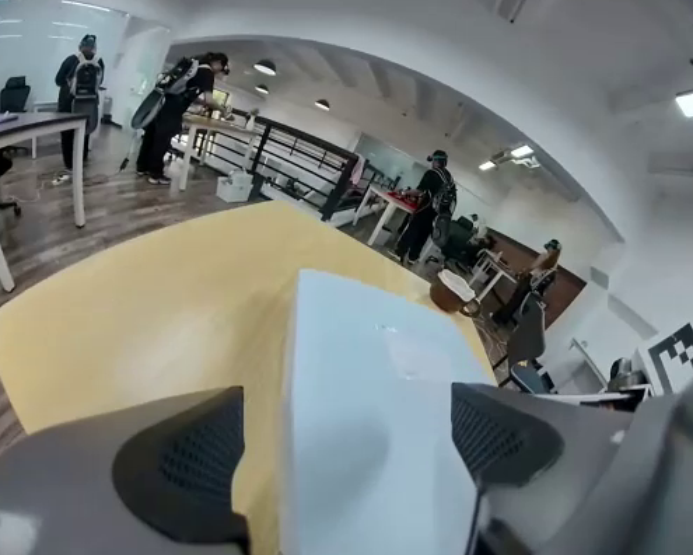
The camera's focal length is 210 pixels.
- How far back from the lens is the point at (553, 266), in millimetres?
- 2357 mm.
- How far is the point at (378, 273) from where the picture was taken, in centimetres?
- 47.6 cm.
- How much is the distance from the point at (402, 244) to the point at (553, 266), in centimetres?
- 236.7 cm.
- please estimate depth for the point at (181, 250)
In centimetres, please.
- 25.3 cm.
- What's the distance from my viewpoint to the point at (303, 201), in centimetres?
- 306.4 cm.
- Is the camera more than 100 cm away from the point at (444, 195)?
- Yes.
